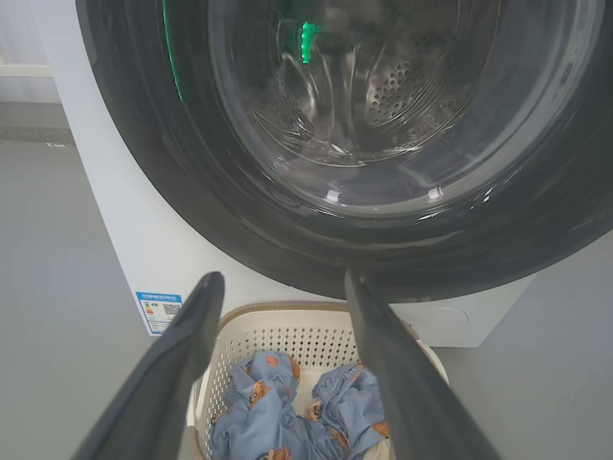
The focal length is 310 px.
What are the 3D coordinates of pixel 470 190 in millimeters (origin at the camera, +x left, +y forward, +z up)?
(-170, 335, 41)

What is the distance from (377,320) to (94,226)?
33.14 inches

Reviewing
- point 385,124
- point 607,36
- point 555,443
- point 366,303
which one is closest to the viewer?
point 366,303

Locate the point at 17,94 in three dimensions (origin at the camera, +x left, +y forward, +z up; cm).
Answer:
(101.5, 101.8, 47.5)

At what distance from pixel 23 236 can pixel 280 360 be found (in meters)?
0.680

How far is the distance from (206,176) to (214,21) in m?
0.133

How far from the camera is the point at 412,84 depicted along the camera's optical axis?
1.095ft

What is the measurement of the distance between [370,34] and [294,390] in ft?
1.549

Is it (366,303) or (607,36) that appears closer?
(366,303)

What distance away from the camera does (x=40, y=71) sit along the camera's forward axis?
3.011 ft

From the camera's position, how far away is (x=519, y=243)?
1.116 ft

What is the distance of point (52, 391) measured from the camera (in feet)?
1.477

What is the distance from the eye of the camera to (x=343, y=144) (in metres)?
0.364

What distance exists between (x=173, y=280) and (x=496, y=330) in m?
0.593

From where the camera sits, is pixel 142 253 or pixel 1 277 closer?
pixel 142 253

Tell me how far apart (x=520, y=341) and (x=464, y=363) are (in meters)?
0.138

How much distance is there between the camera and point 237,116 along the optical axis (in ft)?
0.990

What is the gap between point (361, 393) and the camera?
40.4 centimetres

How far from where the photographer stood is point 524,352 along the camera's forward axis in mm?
591

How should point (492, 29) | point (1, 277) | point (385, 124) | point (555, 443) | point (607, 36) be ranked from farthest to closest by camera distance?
1. point (1, 277)
2. point (555, 443)
3. point (385, 124)
4. point (492, 29)
5. point (607, 36)

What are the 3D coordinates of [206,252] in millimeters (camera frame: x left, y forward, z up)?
(128, 403, -28)

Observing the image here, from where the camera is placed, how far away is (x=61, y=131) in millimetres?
969

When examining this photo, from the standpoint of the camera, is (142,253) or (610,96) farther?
(142,253)
